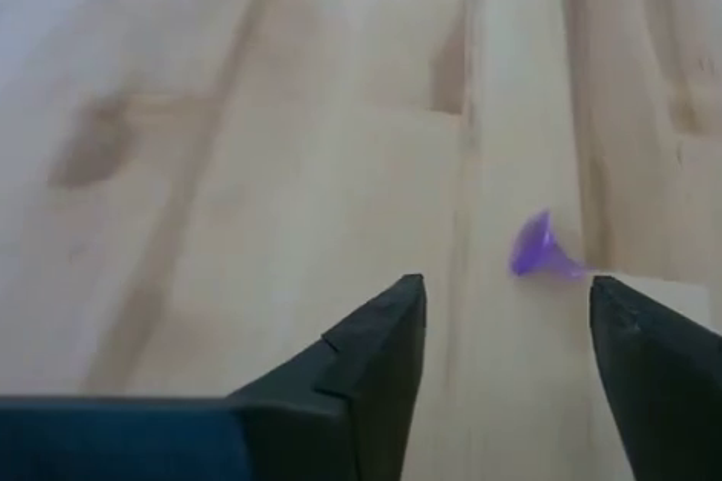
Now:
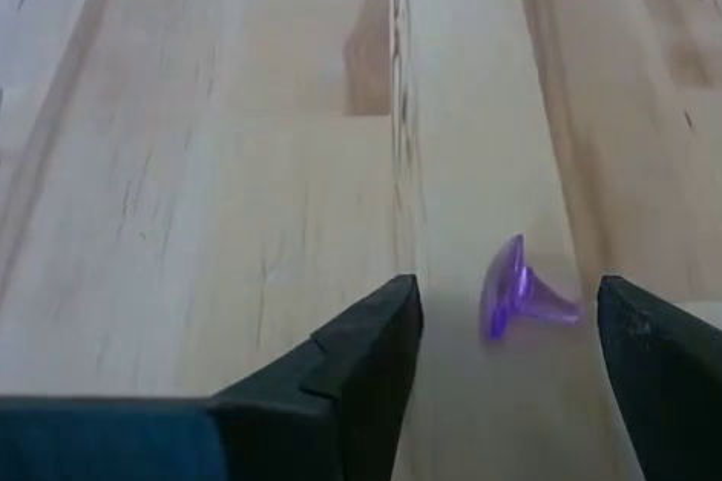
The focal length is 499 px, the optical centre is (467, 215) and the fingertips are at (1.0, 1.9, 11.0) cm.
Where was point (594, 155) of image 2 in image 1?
[604, 170]
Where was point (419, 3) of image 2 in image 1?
[491, 38]
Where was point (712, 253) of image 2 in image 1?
[682, 250]
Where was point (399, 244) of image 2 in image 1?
[459, 210]
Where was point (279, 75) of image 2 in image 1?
[383, 75]
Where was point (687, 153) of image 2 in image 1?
[674, 180]
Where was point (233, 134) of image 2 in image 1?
[348, 113]
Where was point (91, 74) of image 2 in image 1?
[252, 57]
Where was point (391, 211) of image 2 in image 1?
[455, 186]
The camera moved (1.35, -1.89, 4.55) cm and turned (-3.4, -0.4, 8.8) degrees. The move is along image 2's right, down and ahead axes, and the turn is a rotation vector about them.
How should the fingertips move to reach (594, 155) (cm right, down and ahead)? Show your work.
Same point in image 1: (604, 170)
Lens distortion: small
Corrected for the turn = (604, 170) rotated by (3.4, 0.4, -8.8) degrees = (598, 119)
Disparity in y = 119 - 155 = -36 px
Pixels from centre = 119 - 215 = -96 px
Depth = (focal length * move down - pixels from centre * move ahead) / disparity = (499 * (-1.89) - (-96) * 4.55) / (-36) = (-943.11 - (-436.8)) / (-36) = -506.31 / (-36) = 14.1 cm
Right of the camera = (x - centre x) * depth / focal length = (594 - 467) * 14.1 / 499 = 3.6 cm
Down from the camera = (y - centre y) * depth / focal length = (155 - 215) * 14.1 / 499 = -1.7 cm
From the fingertips = (right, down, depth) - fingertips = (3.6, -1.7, 14.1) - (1.0, 1.9, 11.0) = (2.6, -3.6, 3.1) cm
Would the fingertips close on that exact spot? no
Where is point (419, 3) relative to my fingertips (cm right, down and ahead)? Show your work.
Same point in image 1: (491, 38)
Lens distortion: small
Corrected for the turn = (491, 38) rotated by (3.4, 0.4, -8.8) degrees = (465, 2)
Disparity in x = 465 - 419 = 46 px
Pixels from centre = 465 - 467 = -2 px
Depth = (focal length * move right - pixels from centre * move ahead) / disparity = (499 * 1.35 - (-2) * 4.55) / 46 = (673.65 - (-9.1)) / 46 = 682.75 / 46 = 14.8 cm
Right of the camera = (x - centre x) * depth / focal length = (419 - 467) * 14.8 / 499 = -1.4 cm
Down from the camera = (y - centre y) * depth / focal length = (3 - 215) * 14.8 / 499 = -6.3 cm
From the fingertips = (right, down, depth) - fingertips = (-1.4, -6.3, 14.8) - (1.0, 1.9, 11.0) = (-2.4, -8.2, 3.8) cm
Would the fingertips close on that exact spot? no
